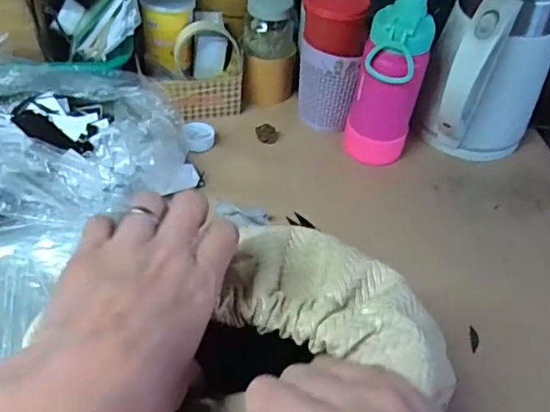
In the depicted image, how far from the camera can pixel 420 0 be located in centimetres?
56.8

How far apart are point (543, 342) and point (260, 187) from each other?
0.363 m

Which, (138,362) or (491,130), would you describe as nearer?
(138,362)

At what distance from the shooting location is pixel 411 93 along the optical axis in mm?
624

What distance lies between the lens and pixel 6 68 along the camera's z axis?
62.5cm

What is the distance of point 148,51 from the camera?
2.368ft

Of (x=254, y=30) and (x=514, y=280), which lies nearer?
(x=514, y=280)

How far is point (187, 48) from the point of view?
737 mm

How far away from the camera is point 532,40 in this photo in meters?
0.602

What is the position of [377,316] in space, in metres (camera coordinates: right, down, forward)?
(0.057, 0.061, 0.300)

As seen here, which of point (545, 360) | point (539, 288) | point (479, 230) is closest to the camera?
point (545, 360)

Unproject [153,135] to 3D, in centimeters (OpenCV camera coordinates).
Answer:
(-13.9, -8.1, 61.4)

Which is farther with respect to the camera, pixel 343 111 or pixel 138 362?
pixel 343 111

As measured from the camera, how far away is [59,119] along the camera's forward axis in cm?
63.8

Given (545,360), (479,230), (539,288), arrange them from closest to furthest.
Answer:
(545,360) < (539,288) < (479,230)

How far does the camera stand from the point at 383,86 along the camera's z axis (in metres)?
0.623

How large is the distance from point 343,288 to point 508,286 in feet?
1.189

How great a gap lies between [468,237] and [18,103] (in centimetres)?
56.3

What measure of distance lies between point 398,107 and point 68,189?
1.258 feet

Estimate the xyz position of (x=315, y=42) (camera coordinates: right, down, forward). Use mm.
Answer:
(48, -196, 643)

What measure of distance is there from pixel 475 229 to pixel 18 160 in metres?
0.528

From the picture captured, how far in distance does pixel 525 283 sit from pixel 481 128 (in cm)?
19.7

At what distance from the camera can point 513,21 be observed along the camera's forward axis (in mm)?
574
